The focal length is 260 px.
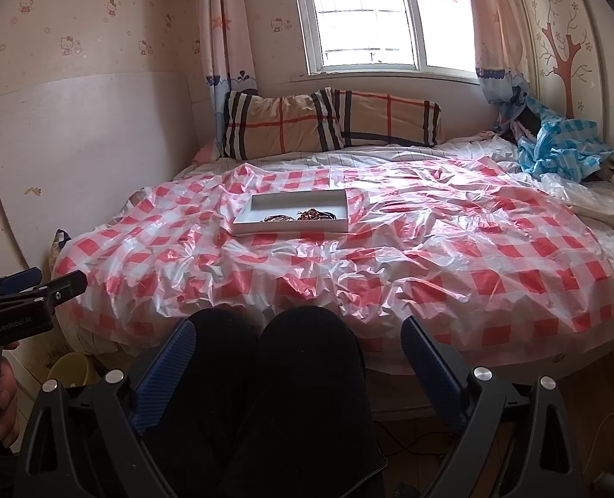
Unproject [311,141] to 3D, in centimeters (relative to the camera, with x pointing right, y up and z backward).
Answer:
(2.6, 54.3, -126.0)

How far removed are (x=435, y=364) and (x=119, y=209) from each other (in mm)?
1213

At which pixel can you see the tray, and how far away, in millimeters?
[250, 229], 650 millimeters

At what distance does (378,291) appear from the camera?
0.405 metres

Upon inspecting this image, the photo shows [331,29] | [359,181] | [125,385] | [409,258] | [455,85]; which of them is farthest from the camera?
[331,29]

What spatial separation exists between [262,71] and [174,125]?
60.2 centimetres

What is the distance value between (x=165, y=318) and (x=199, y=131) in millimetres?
1451

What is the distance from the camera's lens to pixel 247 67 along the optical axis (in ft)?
3.983

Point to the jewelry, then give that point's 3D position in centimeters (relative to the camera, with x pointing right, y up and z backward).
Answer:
[303,216], at (-0.8, 8.4, -67.5)

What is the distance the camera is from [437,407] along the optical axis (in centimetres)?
7.4

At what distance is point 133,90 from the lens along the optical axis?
889 millimetres

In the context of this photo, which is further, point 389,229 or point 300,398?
point 389,229

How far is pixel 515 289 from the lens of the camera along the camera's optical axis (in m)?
0.335

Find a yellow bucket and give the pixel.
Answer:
(72, 369)

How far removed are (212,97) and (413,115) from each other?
107.7cm

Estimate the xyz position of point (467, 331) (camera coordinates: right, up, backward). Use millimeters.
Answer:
(240, -123, -326)

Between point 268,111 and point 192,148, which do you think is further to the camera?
point 192,148

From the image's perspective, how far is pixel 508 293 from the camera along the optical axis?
33.3 centimetres

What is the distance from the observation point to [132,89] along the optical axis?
882mm

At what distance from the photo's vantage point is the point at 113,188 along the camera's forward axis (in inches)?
34.32
